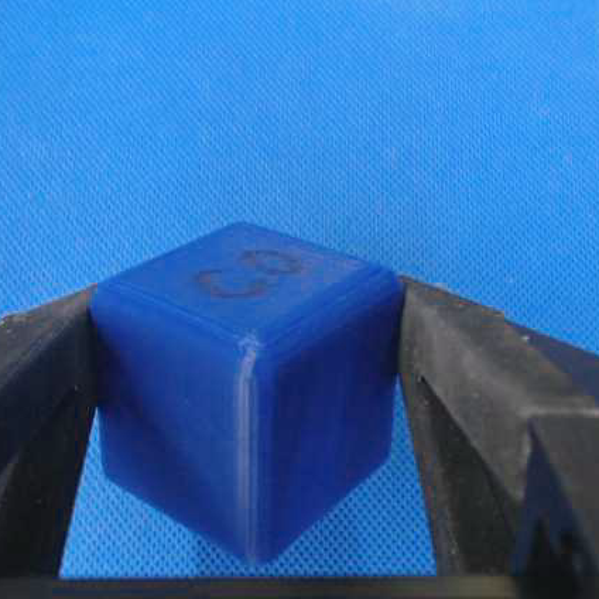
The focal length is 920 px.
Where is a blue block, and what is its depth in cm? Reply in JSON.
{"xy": [247, 341], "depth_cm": 12.0}
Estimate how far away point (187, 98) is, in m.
0.219
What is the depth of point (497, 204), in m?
0.216
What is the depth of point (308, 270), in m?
0.141
